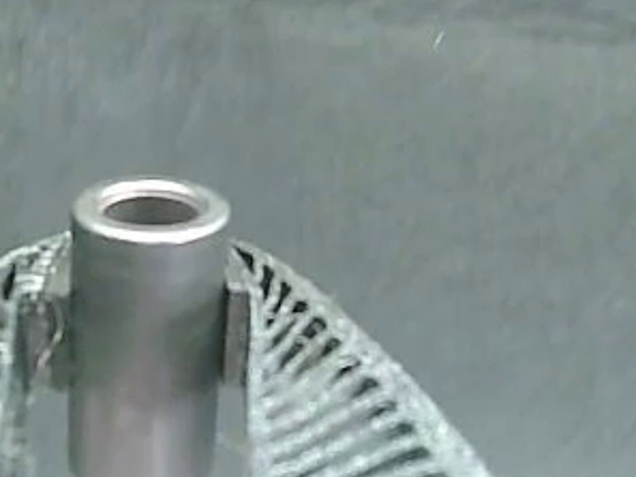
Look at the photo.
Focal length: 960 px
- the dark metal sleeve at pixel x=148, y=362 ↔ the surface at x=281, y=50 distance: 7in.
- measured distance the surface at x=442, y=445 to the surface at x=50, y=176: 7in.
- estimated depth of the dark metal sleeve at pixel x=148, y=362: 5in.
- distance camera to the surface at x=624, y=97: 13in.
